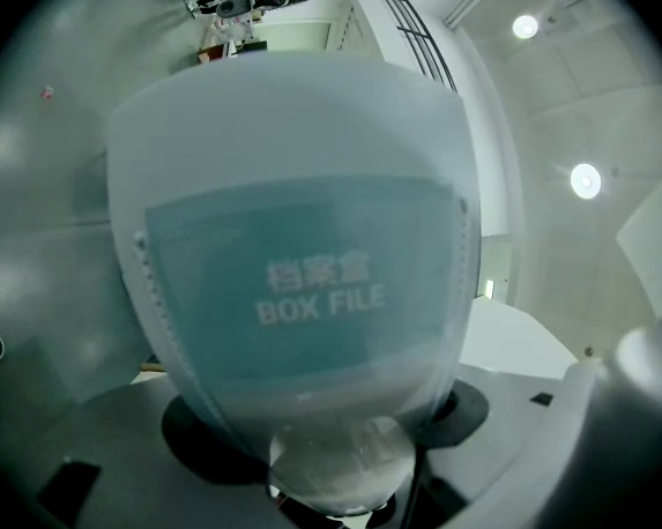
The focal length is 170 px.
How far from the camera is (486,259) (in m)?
2.975

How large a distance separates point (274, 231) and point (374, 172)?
0.030 m

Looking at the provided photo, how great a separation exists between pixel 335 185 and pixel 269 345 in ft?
0.155

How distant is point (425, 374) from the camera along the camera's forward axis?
59 mm

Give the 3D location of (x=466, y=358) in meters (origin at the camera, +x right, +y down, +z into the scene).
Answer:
(1.237, 0.861, 1.247)

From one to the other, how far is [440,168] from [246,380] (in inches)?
3.61

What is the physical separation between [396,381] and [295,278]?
0.055 m

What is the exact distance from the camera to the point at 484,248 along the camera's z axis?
286.4 centimetres

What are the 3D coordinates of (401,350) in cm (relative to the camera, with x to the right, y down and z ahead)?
(2.4, 2.9, 5.4)

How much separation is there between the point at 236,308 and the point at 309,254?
2.5 cm

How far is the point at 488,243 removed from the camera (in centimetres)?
278.7

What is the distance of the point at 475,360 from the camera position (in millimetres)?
1176

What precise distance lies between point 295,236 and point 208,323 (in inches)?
1.39

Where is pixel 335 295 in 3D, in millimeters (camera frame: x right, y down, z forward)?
(1, 8, 46)

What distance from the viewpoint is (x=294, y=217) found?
41 mm

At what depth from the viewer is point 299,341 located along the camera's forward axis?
47 mm

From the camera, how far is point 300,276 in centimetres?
4.4

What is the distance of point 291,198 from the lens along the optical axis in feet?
0.132
